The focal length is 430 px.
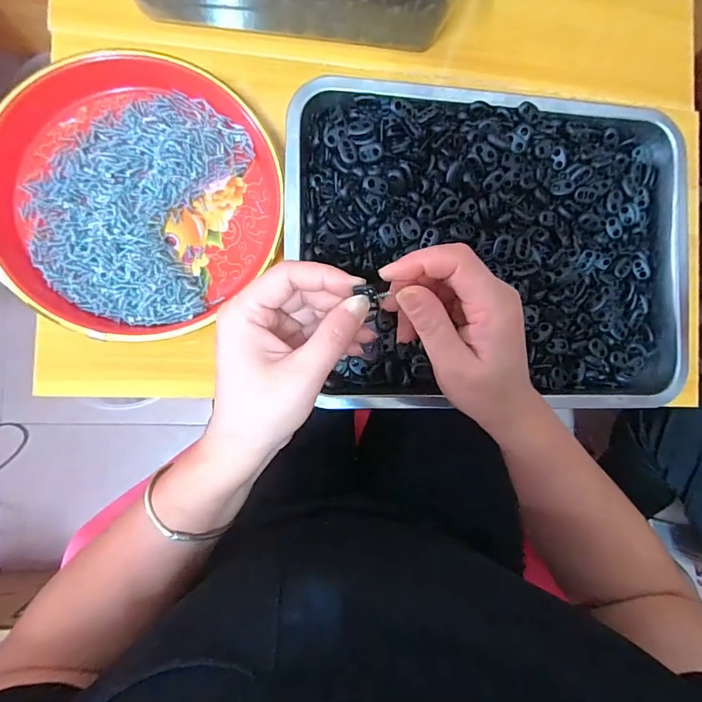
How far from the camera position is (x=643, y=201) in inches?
15.44

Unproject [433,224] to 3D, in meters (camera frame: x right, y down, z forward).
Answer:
(0.068, -0.103, 0.346)

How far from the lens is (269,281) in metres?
0.221

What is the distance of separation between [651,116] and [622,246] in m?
0.126

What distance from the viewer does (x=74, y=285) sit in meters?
0.350

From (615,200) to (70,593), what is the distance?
20.18 inches

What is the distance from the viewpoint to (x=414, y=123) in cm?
35.1

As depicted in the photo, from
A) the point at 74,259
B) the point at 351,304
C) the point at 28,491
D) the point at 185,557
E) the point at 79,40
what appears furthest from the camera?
the point at 28,491

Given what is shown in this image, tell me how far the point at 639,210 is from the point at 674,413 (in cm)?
31.2

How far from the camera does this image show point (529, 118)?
367mm

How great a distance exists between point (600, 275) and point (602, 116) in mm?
149

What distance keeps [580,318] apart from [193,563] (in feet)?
1.161

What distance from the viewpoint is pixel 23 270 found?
344mm

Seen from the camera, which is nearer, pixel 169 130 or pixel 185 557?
pixel 185 557

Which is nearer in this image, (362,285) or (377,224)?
(362,285)

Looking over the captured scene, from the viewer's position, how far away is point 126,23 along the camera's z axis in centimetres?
40.5

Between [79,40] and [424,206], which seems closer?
[424,206]

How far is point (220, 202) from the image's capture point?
37.1 centimetres

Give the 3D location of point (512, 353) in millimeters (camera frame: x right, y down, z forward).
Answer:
(90, 1, 236)

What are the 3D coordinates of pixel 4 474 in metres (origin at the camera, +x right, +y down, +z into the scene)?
(-0.638, 0.227, 0.830)

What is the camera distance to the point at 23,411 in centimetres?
81.2

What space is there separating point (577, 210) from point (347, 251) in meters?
0.211

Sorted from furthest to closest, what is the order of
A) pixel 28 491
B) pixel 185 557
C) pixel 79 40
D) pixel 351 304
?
pixel 28 491
pixel 79 40
pixel 185 557
pixel 351 304
